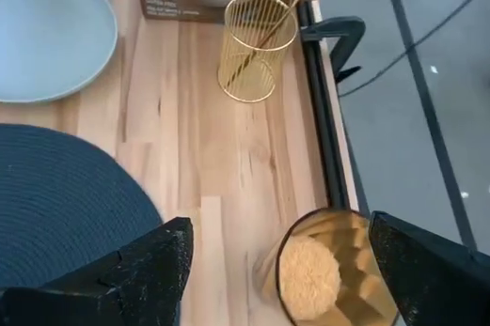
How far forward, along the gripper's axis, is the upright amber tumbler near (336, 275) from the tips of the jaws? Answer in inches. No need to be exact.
5 inches
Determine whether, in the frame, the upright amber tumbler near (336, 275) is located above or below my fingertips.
below
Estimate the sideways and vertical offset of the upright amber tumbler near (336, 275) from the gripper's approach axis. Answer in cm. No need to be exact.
6 centimeters right; 13 centimeters down
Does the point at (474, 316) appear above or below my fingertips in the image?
below
